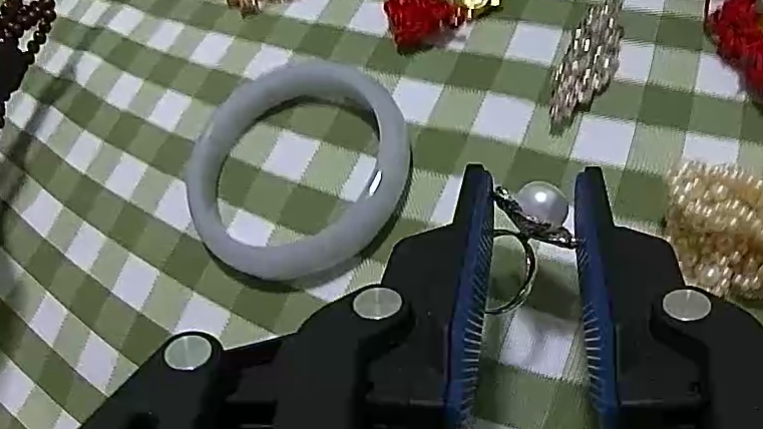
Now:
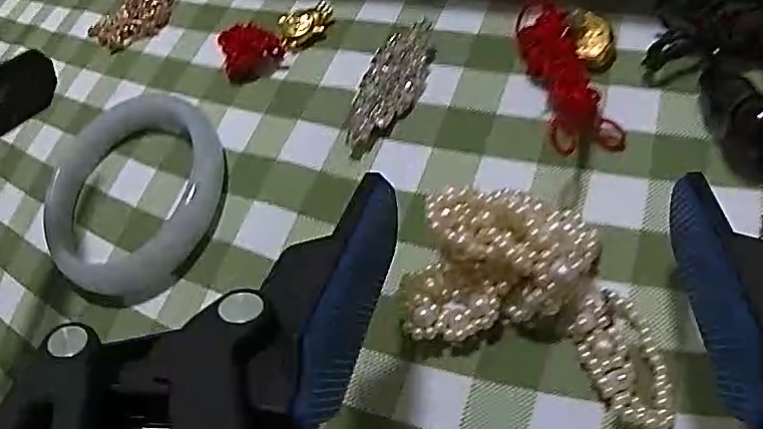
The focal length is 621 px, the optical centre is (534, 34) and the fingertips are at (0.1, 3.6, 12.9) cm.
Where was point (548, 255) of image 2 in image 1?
out of view
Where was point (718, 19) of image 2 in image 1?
out of view
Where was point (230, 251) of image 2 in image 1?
[424, 229]
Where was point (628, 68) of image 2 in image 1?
out of view
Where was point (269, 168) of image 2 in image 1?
[461, 143]
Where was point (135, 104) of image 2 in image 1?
[289, 71]
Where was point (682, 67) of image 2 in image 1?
out of view
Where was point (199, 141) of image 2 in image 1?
[382, 113]
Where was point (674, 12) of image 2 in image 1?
out of view
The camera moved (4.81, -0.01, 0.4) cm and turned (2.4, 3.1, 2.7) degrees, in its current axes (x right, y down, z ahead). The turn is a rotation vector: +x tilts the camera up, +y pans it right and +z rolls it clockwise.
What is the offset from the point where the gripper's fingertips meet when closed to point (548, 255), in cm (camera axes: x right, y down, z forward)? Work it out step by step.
Match in image 1: out of view, so can't triangulate
Depth by eye ≈ 12.0 cm
Right of the camera ≈ 0.3 cm
Down from the camera ≈ 4.5 cm
From the fingertips = (right, down, depth) − fingertips = (0.3, 4.5, 12.0) − (0.1, 3.6, 12.9) = (0.2, 0.9, -0.9) cm
Between the fingers? yes
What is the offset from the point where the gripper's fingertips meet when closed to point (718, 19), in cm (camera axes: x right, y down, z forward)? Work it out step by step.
Match in image 1: out of view, so can't triangulate
Depth by eye ≈ 17.4 cm
Right of the camera = (x − centre x) × depth / focal length = (718 − 534) × 17.4 / 621 = 5.2 cm
Down from the camera = (y − centre y) × depth / focal length = (19 − 34) × 17.4 / 621 = -0.4 cm
From the fingertips = (right, down, depth) − fingertips = (5.2, -0.4, 17.4) − (0.1, 3.6, 12.9) = (5.1, -4.0, 4.5) cm
Between the fingers? no
